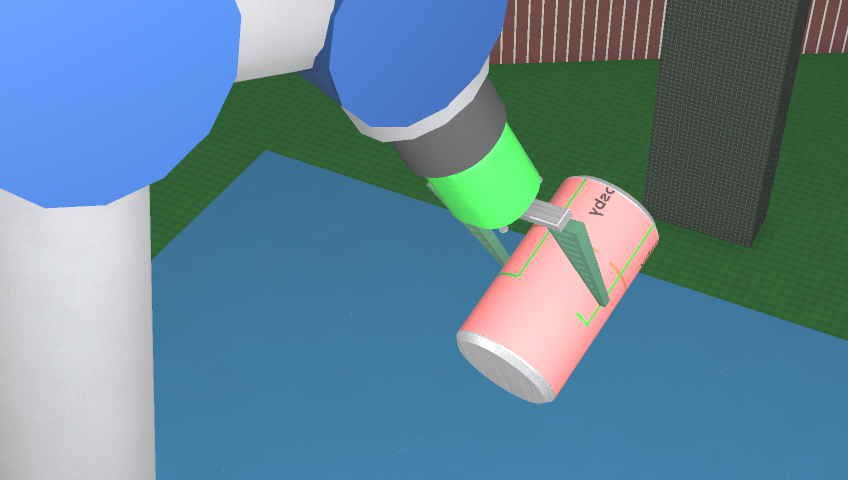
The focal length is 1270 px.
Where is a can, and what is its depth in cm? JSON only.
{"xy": [552, 296], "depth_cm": 69.7}
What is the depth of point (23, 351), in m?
0.462
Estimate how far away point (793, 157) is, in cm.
269.4
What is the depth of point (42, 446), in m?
0.489
